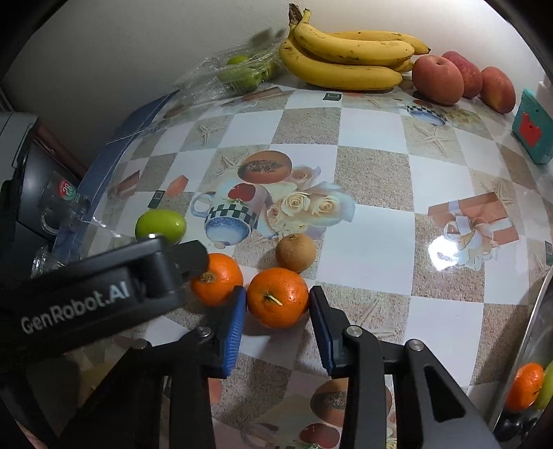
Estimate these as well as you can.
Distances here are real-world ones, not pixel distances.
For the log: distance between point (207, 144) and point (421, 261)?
Looks like 252 mm.
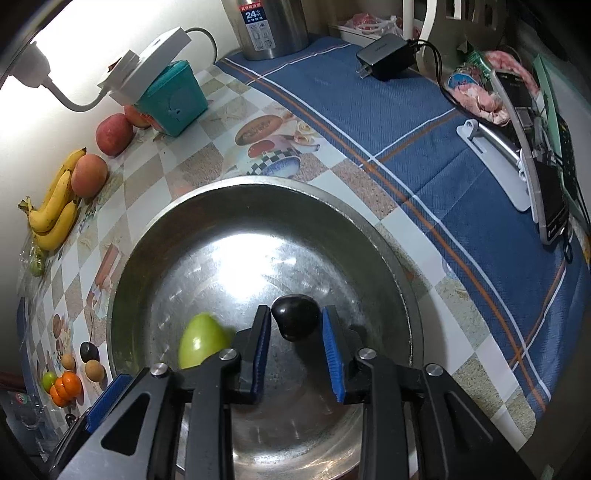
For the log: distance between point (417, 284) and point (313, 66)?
Looks like 314 mm.
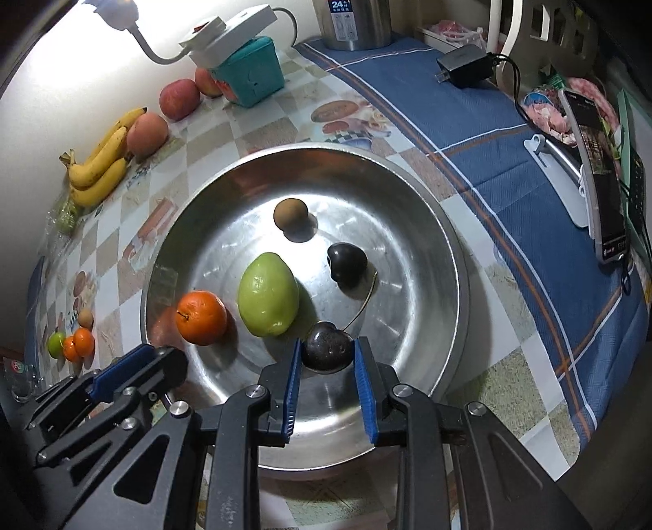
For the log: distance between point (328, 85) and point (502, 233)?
Looks like 269 mm.
